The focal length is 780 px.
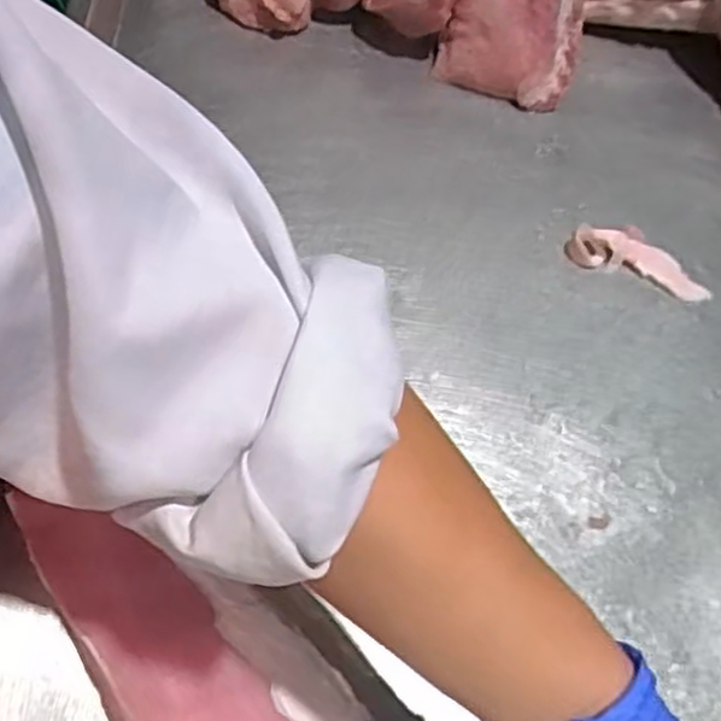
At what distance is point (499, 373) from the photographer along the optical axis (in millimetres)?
606

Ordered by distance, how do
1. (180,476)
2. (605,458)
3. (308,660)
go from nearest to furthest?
(180,476)
(308,660)
(605,458)

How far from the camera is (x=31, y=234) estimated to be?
0.704ft

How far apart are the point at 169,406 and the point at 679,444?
450mm

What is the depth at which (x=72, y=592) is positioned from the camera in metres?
0.45

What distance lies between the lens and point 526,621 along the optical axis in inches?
11.89

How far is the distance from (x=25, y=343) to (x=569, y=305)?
48.9 centimetres

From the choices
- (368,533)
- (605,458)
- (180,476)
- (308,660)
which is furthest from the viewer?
(605,458)

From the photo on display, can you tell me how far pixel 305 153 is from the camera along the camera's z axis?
655 mm

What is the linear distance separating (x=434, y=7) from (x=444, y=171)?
16.4 cm

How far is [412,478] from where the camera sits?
0.965 feet

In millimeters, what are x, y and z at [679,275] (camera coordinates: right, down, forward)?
(246, -75, 678)

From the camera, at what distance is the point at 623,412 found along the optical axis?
0.61m

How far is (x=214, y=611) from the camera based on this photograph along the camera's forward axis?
1.466 ft

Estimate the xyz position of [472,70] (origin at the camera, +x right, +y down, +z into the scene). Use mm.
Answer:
(102, -280, 742)

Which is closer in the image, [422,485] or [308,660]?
[422,485]

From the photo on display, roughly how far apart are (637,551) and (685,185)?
340 mm

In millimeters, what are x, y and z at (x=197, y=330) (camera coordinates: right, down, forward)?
(-53, -10, 243)

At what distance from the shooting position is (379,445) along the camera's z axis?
10.17 inches

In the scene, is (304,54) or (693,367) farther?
(304,54)

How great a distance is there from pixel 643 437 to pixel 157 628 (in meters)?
0.36

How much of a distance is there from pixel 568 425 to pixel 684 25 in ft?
1.53
